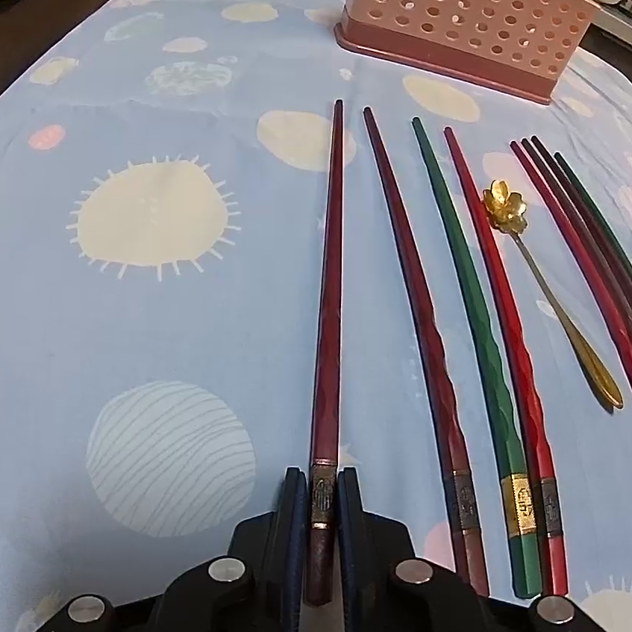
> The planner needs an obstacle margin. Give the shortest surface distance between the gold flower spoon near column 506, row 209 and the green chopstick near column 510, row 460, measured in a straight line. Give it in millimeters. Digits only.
29
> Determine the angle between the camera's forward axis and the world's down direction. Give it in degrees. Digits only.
36
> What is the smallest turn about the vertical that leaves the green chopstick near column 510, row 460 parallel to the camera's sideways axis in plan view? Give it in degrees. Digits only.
83
